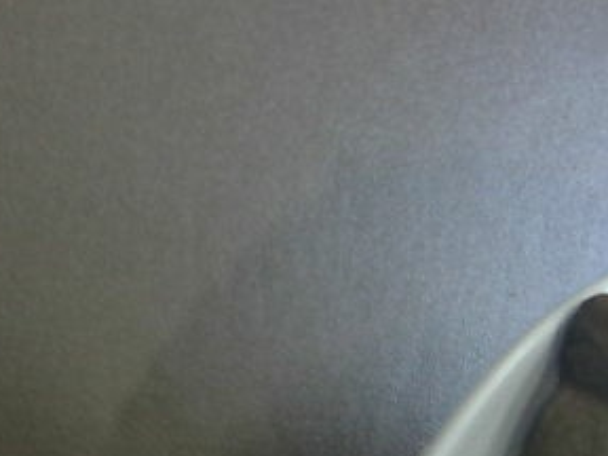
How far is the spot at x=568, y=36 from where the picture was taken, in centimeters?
approximately 20.9 cm
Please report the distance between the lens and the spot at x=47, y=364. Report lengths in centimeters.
approximately 12.9 cm
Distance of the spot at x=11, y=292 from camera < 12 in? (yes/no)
yes
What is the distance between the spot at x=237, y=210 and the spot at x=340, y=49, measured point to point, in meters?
approximately 0.034 m
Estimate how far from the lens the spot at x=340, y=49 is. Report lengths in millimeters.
approximately 166 mm
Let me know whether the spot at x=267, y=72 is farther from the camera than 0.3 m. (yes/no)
no
